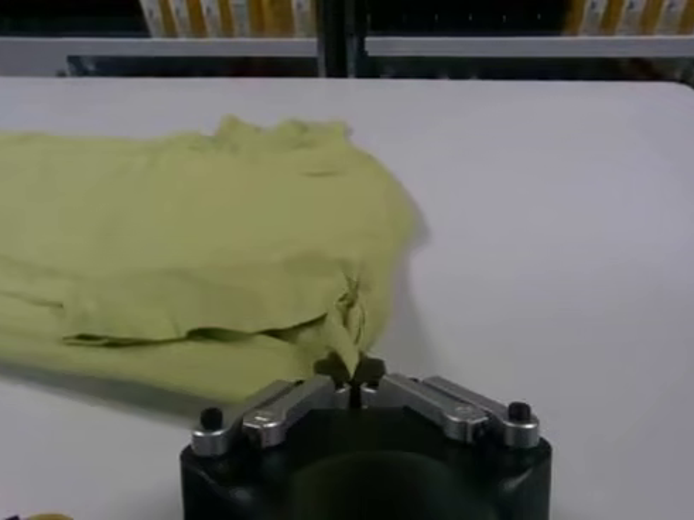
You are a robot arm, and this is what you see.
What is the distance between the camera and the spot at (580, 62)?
Somewhere near 1.180m.
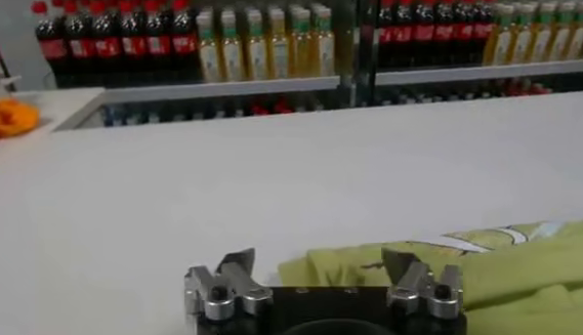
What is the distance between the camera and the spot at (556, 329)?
Somewhere near 0.227m.
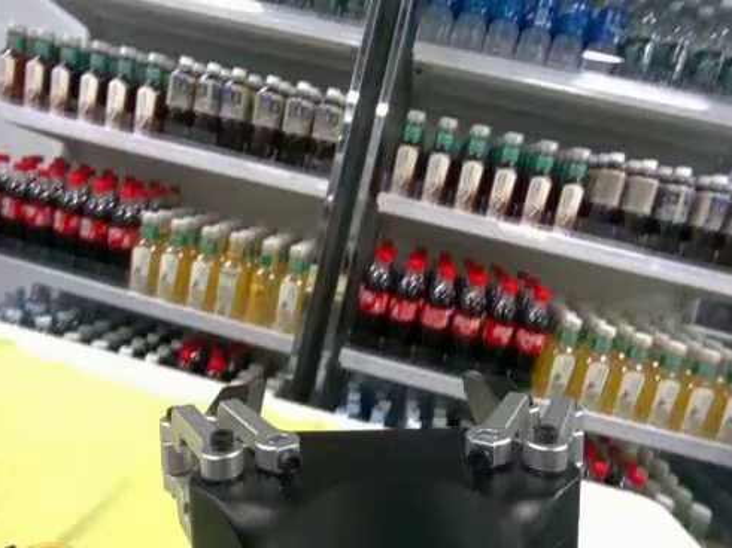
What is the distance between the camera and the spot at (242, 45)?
Somewhere near 1.040m.
